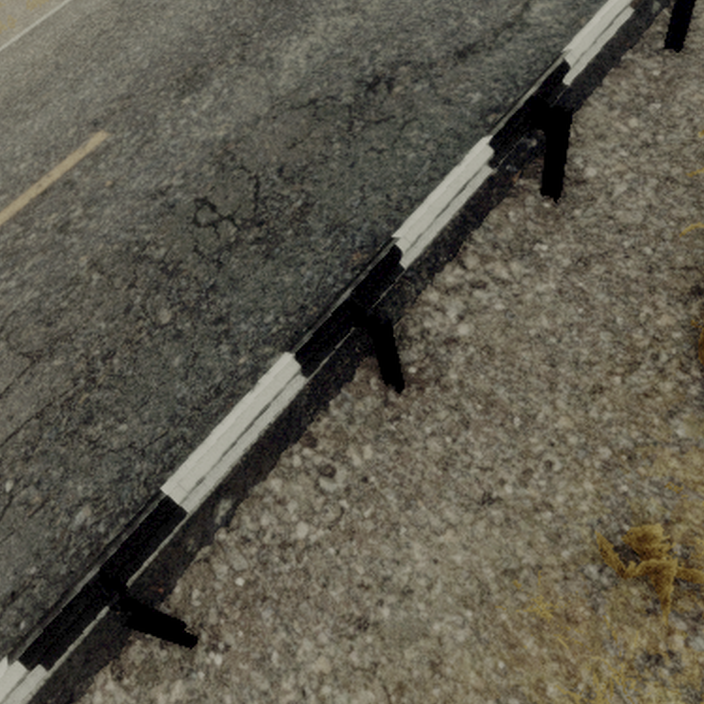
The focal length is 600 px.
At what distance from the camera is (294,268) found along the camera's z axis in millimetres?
4692

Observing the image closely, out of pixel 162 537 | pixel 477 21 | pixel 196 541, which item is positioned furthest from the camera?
pixel 477 21

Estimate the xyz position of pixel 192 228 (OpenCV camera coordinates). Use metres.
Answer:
(-1.40, -1.08, 5.03)

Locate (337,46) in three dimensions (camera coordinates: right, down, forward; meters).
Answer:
(-0.15, -3.20, 5.99)

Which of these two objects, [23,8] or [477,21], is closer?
[477,21]

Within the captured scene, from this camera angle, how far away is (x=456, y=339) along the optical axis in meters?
4.39

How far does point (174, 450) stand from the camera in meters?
4.10

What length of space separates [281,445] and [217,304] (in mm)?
1249

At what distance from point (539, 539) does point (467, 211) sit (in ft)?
7.86

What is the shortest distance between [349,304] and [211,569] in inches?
72.8

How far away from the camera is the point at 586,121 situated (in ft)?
17.0

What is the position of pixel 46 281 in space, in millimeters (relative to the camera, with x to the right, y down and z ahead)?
(-2711, -620, 4977)

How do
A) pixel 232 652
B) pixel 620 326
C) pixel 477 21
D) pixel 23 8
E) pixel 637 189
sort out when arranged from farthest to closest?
pixel 23 8 → pixel 477 21 → pixel 637 189 → pixel 620 326 → pixel 232 652

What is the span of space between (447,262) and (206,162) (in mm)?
2472

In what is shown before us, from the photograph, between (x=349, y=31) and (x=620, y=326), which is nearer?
(x=620, y=326)

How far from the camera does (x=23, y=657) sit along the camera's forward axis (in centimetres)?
292

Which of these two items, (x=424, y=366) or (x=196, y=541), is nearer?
(x=196, y=541)

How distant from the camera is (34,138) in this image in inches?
242

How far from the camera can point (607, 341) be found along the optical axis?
4230 millimetres

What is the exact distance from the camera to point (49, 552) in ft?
12.7

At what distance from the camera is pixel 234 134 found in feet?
18.2

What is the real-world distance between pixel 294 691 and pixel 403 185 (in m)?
3.60

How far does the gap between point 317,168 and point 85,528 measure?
337 cm
